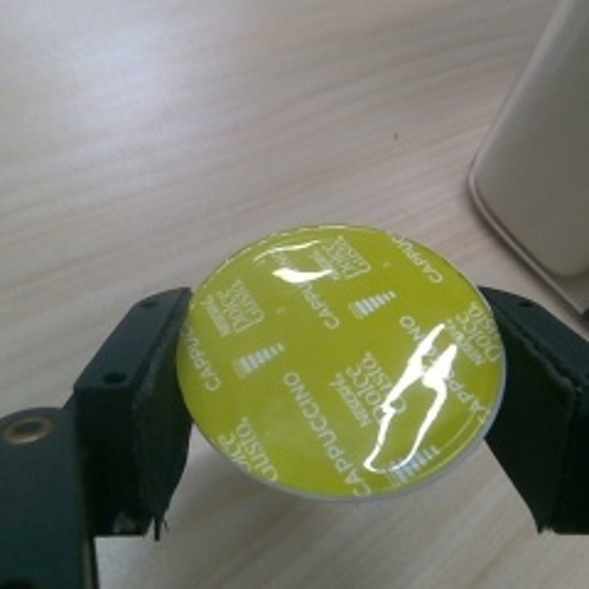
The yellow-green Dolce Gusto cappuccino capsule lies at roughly 3.1 in from the camera.
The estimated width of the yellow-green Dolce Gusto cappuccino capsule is 1.9 in.
